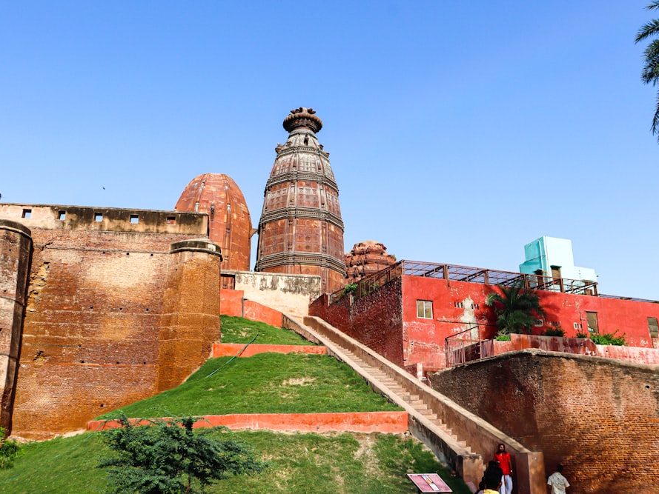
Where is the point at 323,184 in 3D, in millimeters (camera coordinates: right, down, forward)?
(-442, -4665, 47685)

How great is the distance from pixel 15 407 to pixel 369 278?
15.5m

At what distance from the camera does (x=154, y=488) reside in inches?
456

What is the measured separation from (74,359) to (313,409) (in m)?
11.4

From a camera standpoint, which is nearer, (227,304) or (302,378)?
(302,378)

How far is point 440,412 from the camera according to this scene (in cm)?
1956

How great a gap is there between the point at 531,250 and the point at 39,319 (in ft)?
117

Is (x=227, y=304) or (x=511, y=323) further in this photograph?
(x=227, y=304)

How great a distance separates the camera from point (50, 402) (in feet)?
81.1

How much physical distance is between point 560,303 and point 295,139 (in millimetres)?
28229

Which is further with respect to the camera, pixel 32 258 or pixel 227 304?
pixel 227 304

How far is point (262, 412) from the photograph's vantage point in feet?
63.1

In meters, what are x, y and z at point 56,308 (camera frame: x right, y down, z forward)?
(-11.25, 2.53, 26.43)

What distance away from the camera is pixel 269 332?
30.8 metres

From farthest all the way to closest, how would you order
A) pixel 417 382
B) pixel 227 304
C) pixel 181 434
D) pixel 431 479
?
pixel 227 304
pixel 417 382
pixel 431 479
pixel 181 434

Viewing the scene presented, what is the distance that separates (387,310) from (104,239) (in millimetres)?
12592

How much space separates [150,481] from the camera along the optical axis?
11.5m

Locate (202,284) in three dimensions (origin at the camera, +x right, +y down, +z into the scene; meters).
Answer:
(-5.36, 1.60, 27.19)

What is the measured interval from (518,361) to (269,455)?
23.9 ft

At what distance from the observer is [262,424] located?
1873cm

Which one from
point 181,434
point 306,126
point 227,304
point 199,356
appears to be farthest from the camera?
point 306,126

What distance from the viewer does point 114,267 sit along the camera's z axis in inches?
1080

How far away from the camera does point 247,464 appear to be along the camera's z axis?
41.7 feet
